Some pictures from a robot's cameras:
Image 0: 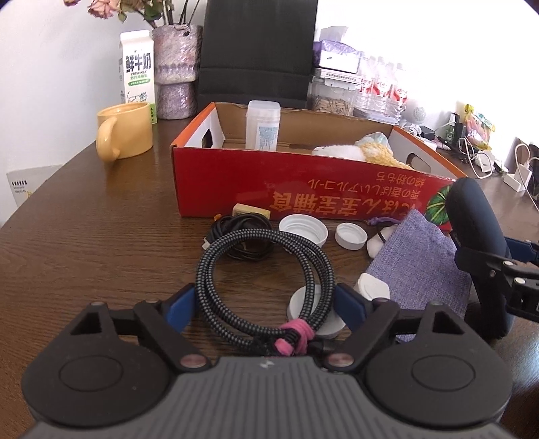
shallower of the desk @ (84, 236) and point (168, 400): Point (168, 400)
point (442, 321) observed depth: 7.5 cm
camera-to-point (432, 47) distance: 52.0 cm
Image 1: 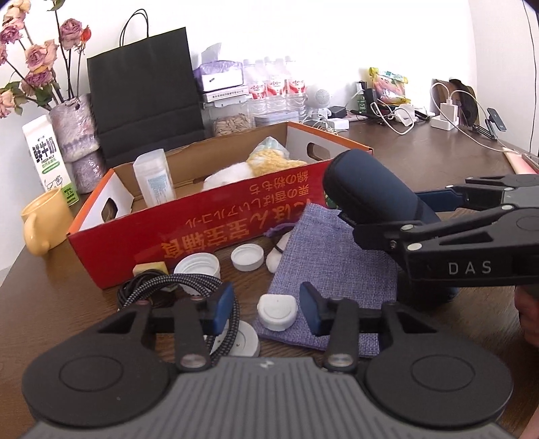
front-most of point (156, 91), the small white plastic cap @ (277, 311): The small white plastic cap @ (277, 311)
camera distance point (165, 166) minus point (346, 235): 9.9 cm
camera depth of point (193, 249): 23.5 cm
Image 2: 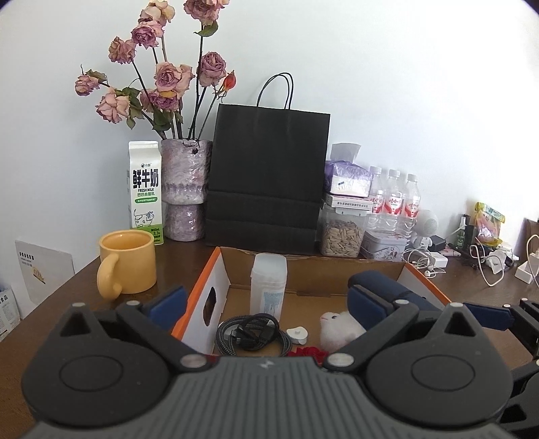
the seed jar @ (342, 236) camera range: 57.5 cm
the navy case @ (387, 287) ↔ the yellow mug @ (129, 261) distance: 35.3 cm
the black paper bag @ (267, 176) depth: 54.9 cm
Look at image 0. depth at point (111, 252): 18.8 cm
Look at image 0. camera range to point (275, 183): 21.4 cm
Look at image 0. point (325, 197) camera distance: 22.5 cm
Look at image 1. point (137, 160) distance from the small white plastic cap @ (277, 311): 28.3 cm
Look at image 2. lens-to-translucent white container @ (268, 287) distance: 29.8 cm
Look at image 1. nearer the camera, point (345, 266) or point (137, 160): Point (345, 266)
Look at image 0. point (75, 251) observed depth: 18.2 cm
